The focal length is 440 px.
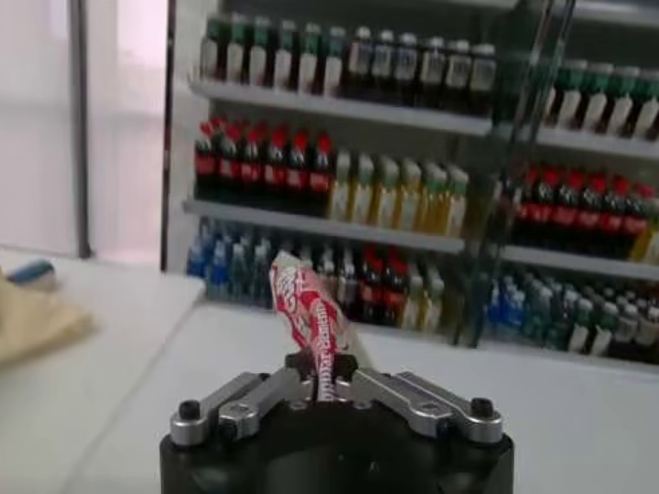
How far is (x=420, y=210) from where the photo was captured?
1.396 metres

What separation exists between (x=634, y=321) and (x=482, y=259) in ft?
1.865

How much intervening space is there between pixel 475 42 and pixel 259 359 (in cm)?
135.4

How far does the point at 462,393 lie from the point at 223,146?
1052 mm

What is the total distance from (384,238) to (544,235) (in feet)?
1.642

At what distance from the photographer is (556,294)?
1.481m

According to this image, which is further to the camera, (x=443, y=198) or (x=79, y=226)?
(x=79, y=226)

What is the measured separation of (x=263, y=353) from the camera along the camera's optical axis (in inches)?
20.54

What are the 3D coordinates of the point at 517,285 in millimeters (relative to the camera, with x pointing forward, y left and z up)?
(1569, -640, -132)

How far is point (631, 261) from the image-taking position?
143.4cm

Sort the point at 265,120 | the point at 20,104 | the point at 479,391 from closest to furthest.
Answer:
the point at 479,391
the point at 265,120
the point at 20,104

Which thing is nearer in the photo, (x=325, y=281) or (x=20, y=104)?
(x=325, y=281)

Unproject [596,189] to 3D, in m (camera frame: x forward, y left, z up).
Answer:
(1.397, -0.801, 0.171)

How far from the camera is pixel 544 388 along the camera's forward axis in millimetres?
559

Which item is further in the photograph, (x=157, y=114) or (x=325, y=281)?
(x=157, y=114)

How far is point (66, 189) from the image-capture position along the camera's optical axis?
6.514 feet

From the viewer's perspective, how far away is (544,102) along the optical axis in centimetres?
119.2

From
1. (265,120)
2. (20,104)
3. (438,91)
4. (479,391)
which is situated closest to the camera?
(479,391)

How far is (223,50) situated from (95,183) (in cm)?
118.2

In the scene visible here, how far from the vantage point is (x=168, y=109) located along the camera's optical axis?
119.0 cm

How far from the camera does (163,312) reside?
1.862 feet

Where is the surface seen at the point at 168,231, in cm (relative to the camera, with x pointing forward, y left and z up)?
(133.6, 50.0, 4.8)

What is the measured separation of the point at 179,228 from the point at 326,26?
2.784 feet
